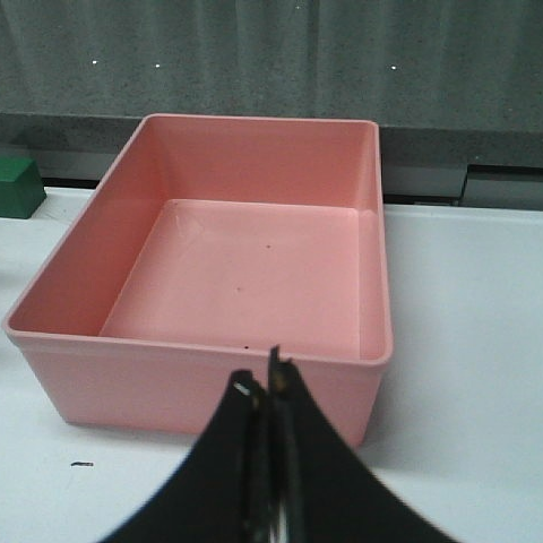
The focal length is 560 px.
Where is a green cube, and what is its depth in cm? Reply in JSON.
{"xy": [8, 183], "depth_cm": 58.9}
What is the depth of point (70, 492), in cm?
37.2
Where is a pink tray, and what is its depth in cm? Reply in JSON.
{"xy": [227, 240], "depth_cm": 57.1}
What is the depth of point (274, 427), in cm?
9.4
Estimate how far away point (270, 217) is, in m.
0.60
